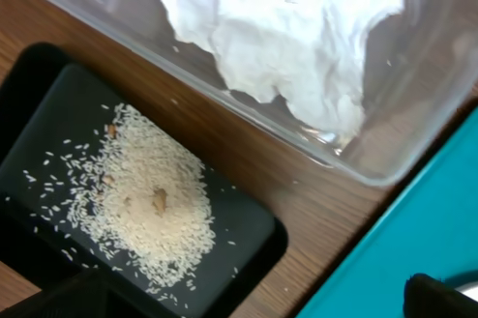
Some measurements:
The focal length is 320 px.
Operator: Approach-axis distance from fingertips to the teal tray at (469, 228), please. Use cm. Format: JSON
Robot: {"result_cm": 18.0}
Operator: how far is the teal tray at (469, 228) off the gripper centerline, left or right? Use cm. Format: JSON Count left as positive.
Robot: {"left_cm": -20.7}
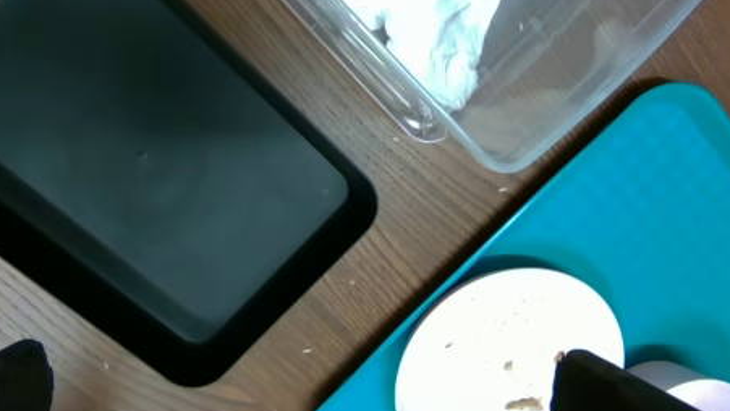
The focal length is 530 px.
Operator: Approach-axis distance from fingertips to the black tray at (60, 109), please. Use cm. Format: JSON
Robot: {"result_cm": 24.9}
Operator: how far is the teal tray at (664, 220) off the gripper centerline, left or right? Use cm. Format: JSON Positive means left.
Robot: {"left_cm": -28.5}
